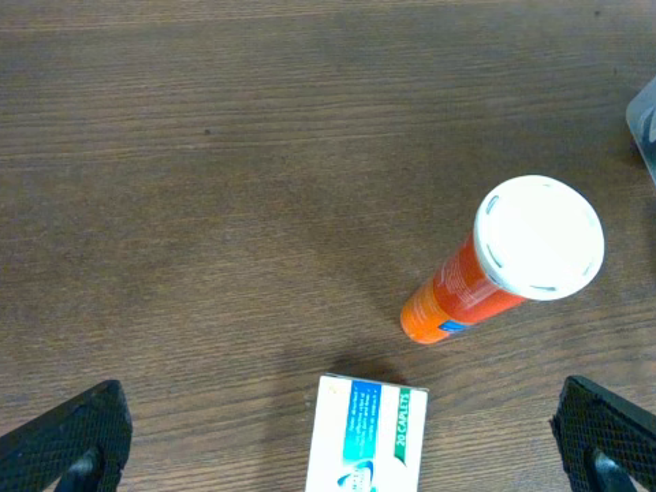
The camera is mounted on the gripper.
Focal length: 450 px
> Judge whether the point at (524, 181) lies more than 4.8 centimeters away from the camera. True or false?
True.
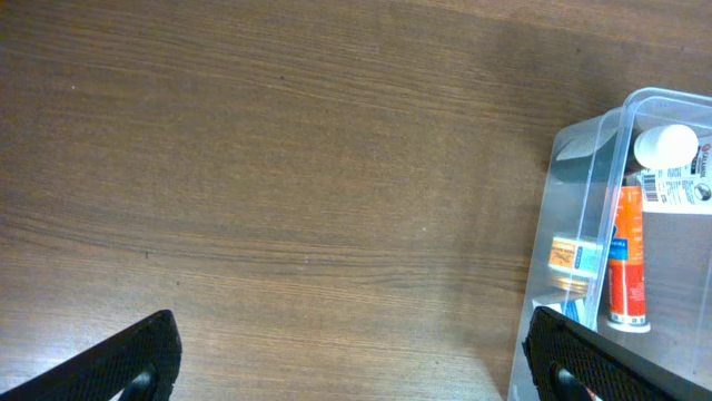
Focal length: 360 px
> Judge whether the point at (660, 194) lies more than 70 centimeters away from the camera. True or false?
False.
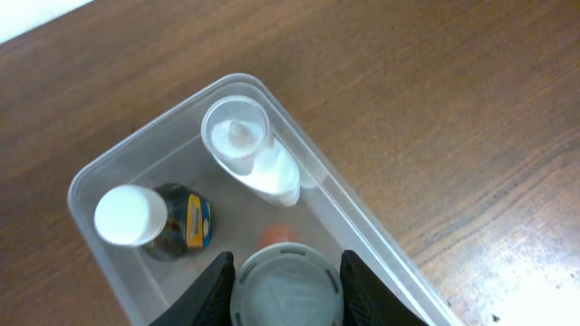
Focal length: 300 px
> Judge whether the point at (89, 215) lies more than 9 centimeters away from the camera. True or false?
True.
